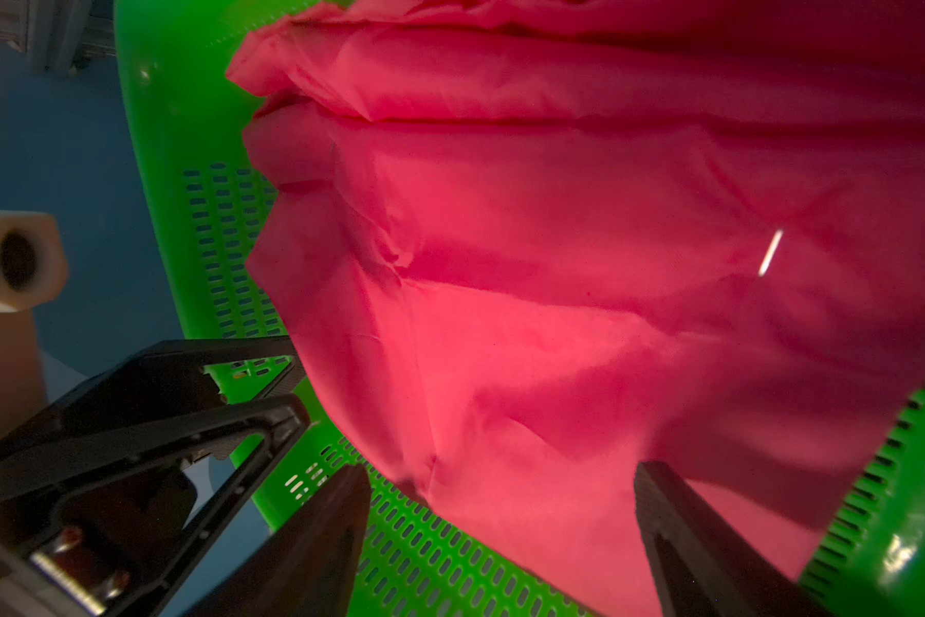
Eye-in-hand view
which way to nudge the arm for the basket at x=429, y=570, left or right
A. left
B. right
A
To line the hand up with the magenta cloth at x=542, y=172, how far left or right, and how far up or down?
A. 0.013 m right and 0.075 m down
B. 0.013 m right and 0.075 m up
B
What distance along the pointing axis separates the jaws from the magenta cloth at x=542, y=172?
A. 0.008 m
B. 0.031 m
C. 0.015 m
D. 0.064 m
B
What distance along the pointing axis separates the jaws from the basket at x=429, y=570?
A. 0.034 m
B. 0.023 m
A
